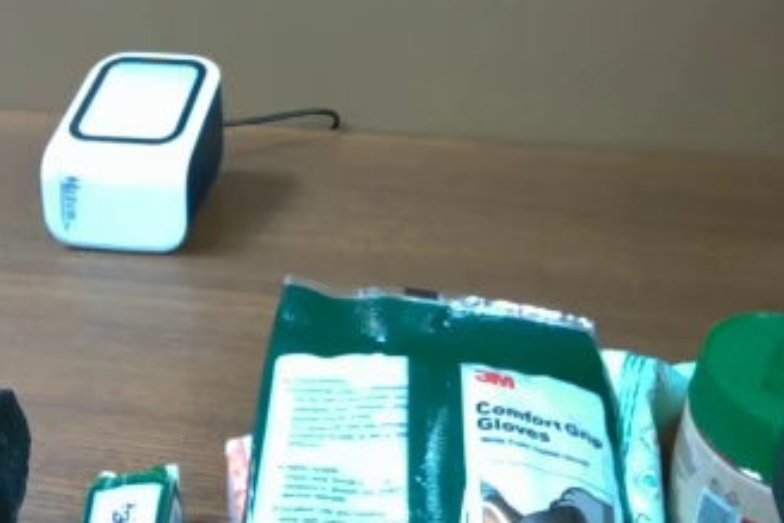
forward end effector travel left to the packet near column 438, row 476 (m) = 0.117
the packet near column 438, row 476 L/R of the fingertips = right
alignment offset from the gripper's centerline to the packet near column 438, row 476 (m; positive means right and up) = [0.012, -0.133]
